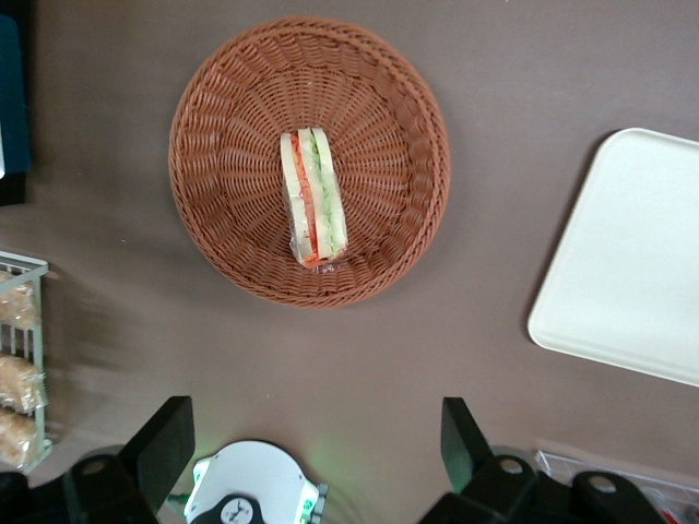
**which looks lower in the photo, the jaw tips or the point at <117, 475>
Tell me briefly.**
In the photo, the point at <117, 475> appears lower than the jaw tips.

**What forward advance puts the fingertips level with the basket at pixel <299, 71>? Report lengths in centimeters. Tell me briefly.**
Approx. 32.3 cm.

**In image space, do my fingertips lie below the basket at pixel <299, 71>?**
Yes.

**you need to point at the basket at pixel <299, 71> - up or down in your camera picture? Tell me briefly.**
Up from the camera's view.

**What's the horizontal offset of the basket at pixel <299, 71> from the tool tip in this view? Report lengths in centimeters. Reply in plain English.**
4.2 cm to the left to line up with the basket at pixel <299, 71>.

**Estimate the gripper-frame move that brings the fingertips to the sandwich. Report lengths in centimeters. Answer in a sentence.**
I'd say 1.7 cm to the left, 4.8 cm up and 24.5 cm forward.

